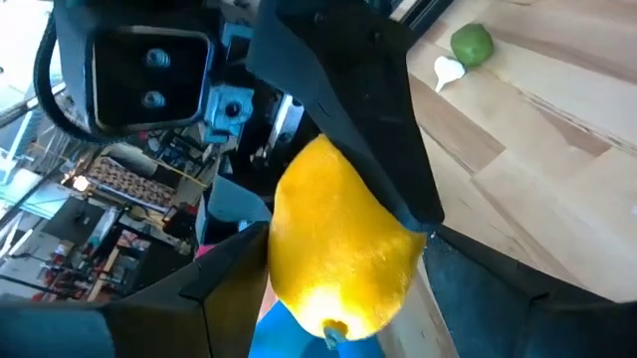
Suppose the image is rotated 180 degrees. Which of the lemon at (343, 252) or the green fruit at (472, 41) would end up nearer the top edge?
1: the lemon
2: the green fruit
1
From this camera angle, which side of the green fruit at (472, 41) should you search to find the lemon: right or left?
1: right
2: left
2
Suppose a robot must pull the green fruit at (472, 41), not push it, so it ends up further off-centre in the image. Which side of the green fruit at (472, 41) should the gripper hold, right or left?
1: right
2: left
1
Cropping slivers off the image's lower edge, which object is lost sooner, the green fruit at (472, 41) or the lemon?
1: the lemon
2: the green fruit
1
